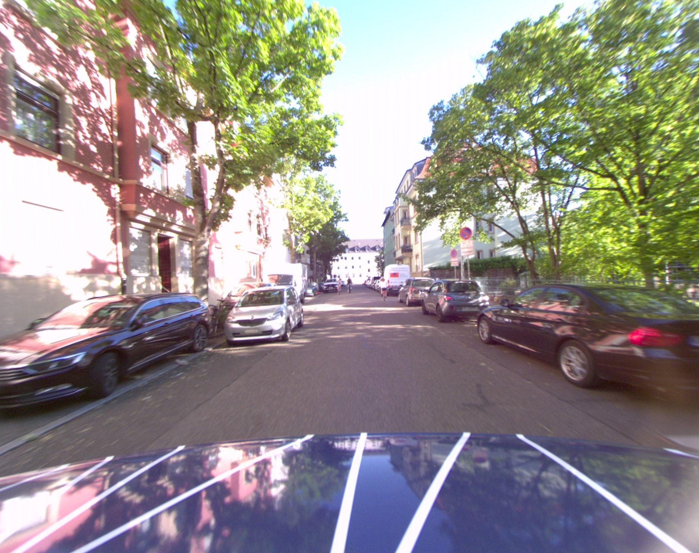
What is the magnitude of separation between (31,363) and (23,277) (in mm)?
5235

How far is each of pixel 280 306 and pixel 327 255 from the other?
47158 millimetres

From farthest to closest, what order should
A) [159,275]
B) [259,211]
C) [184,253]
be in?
1. [259,211]
2. [184,253]
3. [159,275]

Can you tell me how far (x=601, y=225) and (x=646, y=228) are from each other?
36.6 inches

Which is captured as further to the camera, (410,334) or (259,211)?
(259,211)

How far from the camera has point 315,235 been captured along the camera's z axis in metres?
40.0

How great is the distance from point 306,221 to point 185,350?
17.8m

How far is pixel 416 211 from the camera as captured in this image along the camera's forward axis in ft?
48.3

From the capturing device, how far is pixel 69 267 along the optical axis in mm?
8680

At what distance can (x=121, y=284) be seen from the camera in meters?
10.2

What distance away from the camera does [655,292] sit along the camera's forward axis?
26.7 ft

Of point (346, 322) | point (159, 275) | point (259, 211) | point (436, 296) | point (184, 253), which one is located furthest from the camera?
point (259, 211)

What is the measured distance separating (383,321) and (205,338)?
20.6ft

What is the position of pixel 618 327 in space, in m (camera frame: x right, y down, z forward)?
(3.29, 0.61, 3.53)

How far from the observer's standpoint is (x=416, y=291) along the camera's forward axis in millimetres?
15598

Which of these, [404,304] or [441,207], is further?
[404,304]

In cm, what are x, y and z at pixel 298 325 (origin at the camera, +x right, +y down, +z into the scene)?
(-162, 160, 1003)

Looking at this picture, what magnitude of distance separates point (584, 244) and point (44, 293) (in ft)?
48.4

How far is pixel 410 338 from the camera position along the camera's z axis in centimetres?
817

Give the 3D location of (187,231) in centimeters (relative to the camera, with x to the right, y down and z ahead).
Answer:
(-713, -201, 1392)

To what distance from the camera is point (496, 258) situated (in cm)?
2775

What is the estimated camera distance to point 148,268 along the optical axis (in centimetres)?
1205

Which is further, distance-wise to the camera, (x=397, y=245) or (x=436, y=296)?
(x=397, y=245)
